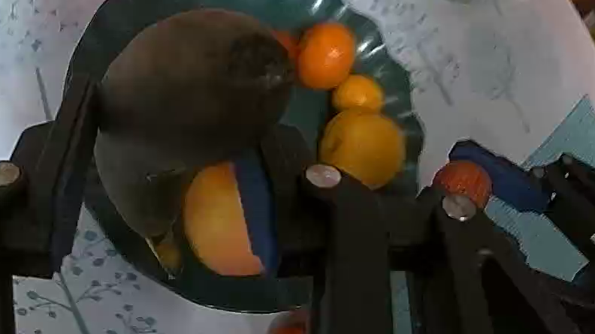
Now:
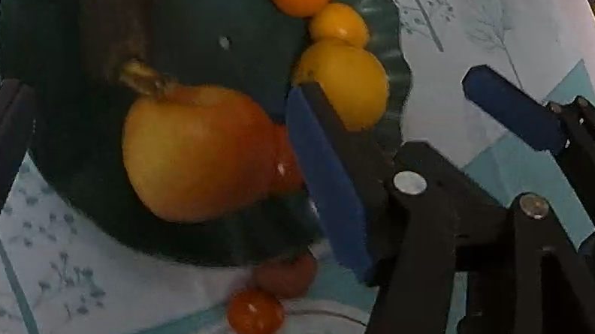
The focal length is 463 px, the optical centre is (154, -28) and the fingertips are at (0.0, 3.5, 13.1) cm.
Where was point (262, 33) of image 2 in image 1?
[291, 106]
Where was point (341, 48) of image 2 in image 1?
[361, 115]
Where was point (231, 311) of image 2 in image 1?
out of view
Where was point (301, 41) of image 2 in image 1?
[326, 111]
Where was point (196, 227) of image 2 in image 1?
[247, 279]
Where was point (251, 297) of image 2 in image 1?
[292, 332]
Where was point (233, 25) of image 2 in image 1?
[265, 101]
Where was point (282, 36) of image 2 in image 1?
[309, 108]
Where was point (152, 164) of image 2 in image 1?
[210, 229]
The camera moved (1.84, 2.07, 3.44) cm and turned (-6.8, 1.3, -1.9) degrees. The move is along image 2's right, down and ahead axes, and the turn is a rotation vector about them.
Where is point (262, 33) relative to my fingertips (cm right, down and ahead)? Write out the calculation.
In image 1: (291, 106)
Lens distortion: too large to triangulate
Depth ≈ 26.5 cm
Right of the camera ≈ 6.4 cm
Down from the camera ≈ 3.6 cm
From the fingertips = (right, down, depth) - fingertips = (6.4, 3.6, 26.5) - (0.0, 3.5, 13.1) = (6.4, 0.1, 13.4) cm
Between the fingers? no
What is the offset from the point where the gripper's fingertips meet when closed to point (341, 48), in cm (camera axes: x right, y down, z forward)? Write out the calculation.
In image 1: (361, 115)
Lens distortion: too large to triangulate
Depth ≈ 22.6 cm
Right of the camera ≈ 9.8 cm
Down from the camera ≈ 4.0 cm
From the fingertips = (right, down, depth) - fingertips = (9.8, 4.0, 22.6) - (0.0, 3.5, 13.1) = (9.8, 0.5, 9.5) cm
Between the fingers? no
